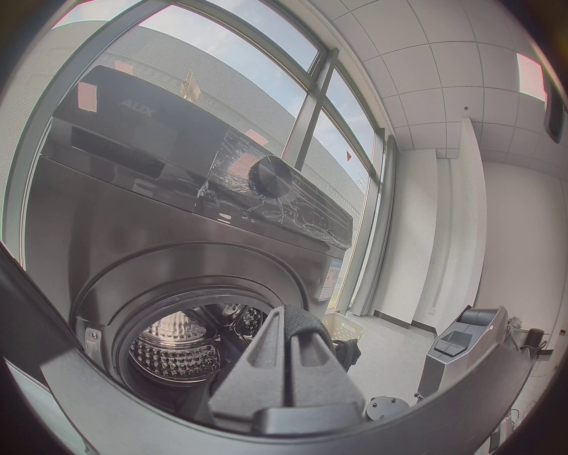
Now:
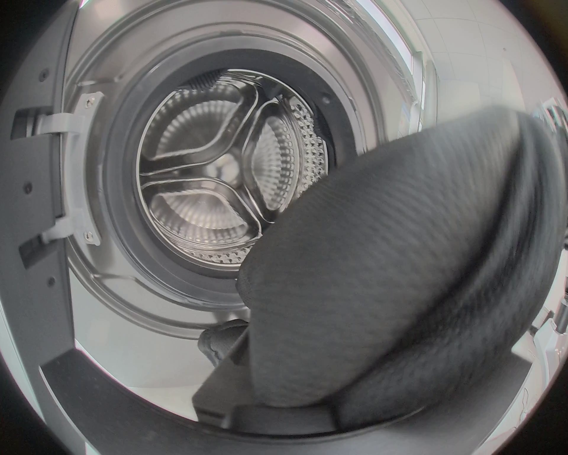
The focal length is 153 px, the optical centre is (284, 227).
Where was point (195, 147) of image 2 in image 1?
hidden
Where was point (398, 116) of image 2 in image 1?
[323, 276]
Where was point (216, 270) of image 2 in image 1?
[180, 386]
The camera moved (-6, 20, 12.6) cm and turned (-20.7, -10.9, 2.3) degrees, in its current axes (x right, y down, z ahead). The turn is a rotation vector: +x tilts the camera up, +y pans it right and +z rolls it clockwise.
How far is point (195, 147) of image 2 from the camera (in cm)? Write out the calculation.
Same point in image 1: hidden, so can't triangulate
Estimated depth ≈ 31.9 cm
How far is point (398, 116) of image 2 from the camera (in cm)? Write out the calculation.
Same point in image 1: (323, 276)
Lens distortion: too large to triangulate
Estimated depth ≈ 21.2 cm
